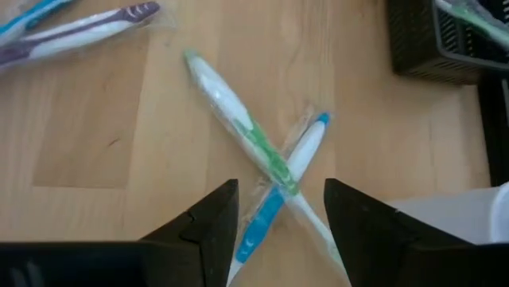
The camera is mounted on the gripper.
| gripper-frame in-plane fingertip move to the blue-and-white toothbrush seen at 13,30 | left: 15cm and up: 7cm |
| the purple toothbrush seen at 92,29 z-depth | 16cm |
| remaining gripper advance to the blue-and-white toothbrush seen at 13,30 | 6cm |
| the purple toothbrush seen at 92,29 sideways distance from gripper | left: 11cm |
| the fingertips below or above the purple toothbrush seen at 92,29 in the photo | below |
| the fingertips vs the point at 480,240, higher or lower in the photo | higher |
